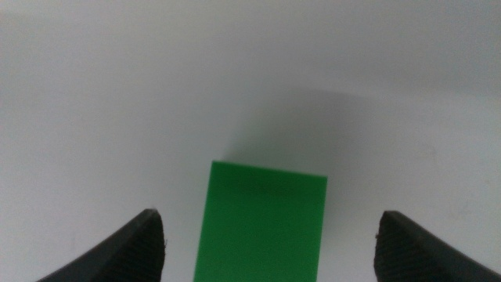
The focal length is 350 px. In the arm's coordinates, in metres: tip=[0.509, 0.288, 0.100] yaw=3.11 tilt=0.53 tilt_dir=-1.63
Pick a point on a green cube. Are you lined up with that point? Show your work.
Green cube: pixel (260, 246)
Where the gripper would land: (266, 229)
Offset right in the image ≈ -0.003 m
Offset up in the image ≈ -0.007 m
Image right, in the arm's axes = (cos(yaw), sin(yaw)) = (cos(3.11), sin(3.11)) = (-1.000, 0.032)
Image up, in the arm's axes = (-sin(yaw), cos(yaw)) = (-0.032, -1.000)
Move = offset right × image right + offset up × image up = -0.003 × (-1.000, 0.032) + (-0.007) × (-0.032, -1.000) = (0.003, 0.007) m
Goal = tip + move = (0.509, 0.288) + (0.003, 0.007) = (0.512, 0.295) m
Distance to move = √(0.003² + 0.007²) = 0.008 m
Lined up (within 0.02 m)? 0.008 < 0.02, so yes
